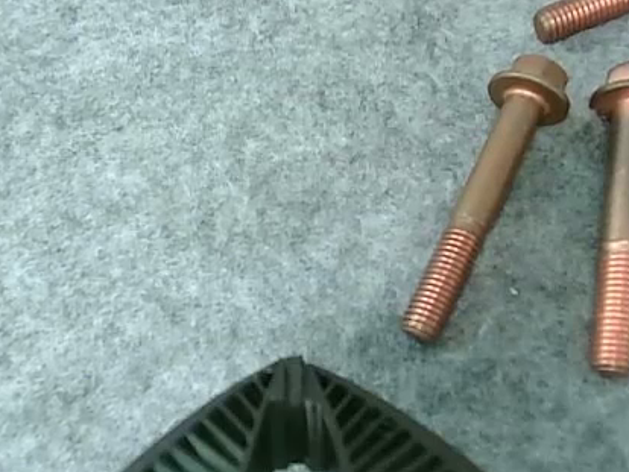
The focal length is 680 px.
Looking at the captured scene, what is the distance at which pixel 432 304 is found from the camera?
0.504 feet

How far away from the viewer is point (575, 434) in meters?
0.147

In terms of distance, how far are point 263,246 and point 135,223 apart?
35 millimetres

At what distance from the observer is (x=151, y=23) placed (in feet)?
0.684

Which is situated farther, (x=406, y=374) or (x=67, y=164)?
(x=67, y=164)

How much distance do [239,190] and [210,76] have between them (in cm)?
3.8

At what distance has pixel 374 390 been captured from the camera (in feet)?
0.517

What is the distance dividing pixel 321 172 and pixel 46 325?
8.0 cm

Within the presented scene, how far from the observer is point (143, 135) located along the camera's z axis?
0.193 metres

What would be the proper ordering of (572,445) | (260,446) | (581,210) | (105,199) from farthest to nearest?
(105,199), (581,210), (572,445), (260,446)

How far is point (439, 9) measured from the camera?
0.642ft

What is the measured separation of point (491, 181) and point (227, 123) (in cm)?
7.4

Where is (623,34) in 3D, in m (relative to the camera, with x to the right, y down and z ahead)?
(0.083, -0.054, 0.184)

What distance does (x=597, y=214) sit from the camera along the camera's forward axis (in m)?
0.166

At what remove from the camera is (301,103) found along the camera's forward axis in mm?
190

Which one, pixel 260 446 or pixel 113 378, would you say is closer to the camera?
pixel 260 446

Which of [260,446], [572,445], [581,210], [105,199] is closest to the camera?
[260,446]

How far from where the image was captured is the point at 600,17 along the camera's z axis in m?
0.181

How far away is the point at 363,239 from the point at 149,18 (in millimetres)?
97

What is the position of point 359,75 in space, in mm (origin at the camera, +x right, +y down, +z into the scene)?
(12, -44, 191)

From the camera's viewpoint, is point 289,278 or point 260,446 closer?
point 260,446

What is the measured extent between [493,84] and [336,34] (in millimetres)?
50

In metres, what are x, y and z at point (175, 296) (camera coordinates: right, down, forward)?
(-0.035, 0.015, 0.173)
